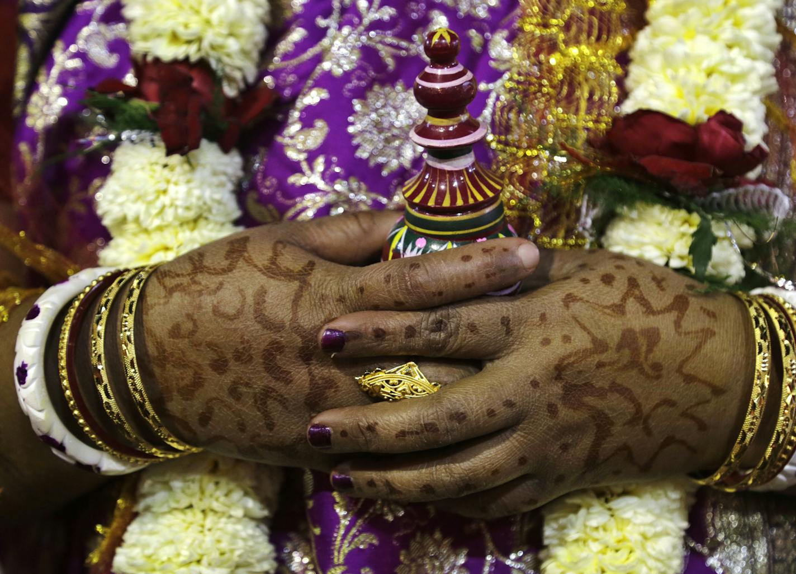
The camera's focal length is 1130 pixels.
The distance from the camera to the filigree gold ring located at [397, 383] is 40.8 cm.
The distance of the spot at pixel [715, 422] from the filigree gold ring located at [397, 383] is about 11.8 cm.
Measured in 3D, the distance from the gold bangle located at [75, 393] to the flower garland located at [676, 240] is 23.6 cm.
